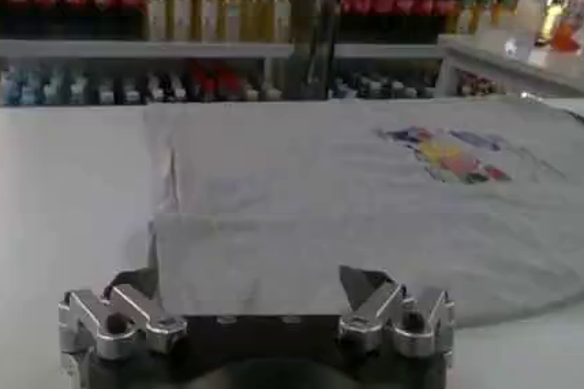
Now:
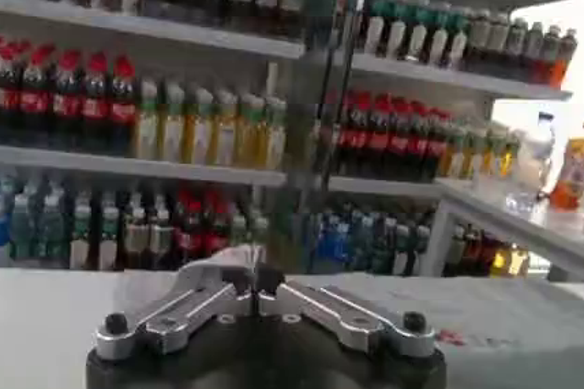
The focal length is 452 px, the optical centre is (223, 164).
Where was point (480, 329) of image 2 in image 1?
[446, 128]
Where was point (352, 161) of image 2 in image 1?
[360, 27]
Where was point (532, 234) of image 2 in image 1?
[530, 75]
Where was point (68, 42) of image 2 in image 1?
out of view
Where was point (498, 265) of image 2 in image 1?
hidden
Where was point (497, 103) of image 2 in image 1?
out of view
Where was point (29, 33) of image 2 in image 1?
out of view
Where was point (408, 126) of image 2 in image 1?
out of view
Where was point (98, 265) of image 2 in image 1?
hidden
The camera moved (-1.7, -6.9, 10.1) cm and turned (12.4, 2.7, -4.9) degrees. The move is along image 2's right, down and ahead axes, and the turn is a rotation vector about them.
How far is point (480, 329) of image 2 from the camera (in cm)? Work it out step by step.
In image 1: (446, 128)
Lens distortion: small
Corrected for the turn = (446, 128) rotated by (-12.4, -2.7, 4.9) degrees = (420, 244)
Parallax in y = 244 - 329 = -85 px
Pixels from centre = 244 - 164 = 80 px
Depth = (focal length * move down - pixels from centre * move ahead) / parallax = (452 * (-6.9) - 80 * 10.1) / (-85) = (-3118.8 - 808) / (-85) = -3926.8 / (-85) = 46.2 cm
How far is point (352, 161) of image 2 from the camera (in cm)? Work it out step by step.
In image 1: (360, 27)
Lens distortion: small
Corrected for the turn = (360, 27) rotated by (-12.4, -2.7, 4.9) degrees = (339, 140)
Parallax in y = 140 - 161 = -21 px
Pixels from centre = 140 - 164 = -24 px
Depth = (focal length * move down - pixels from centre * move ahead) / parallax = (452 * (-6.9) - (-24) * 10.1) / (-21) = (-3118.8 - (-242.4)) / (-21) = -2876.4 / (-21) = 137.0 cm
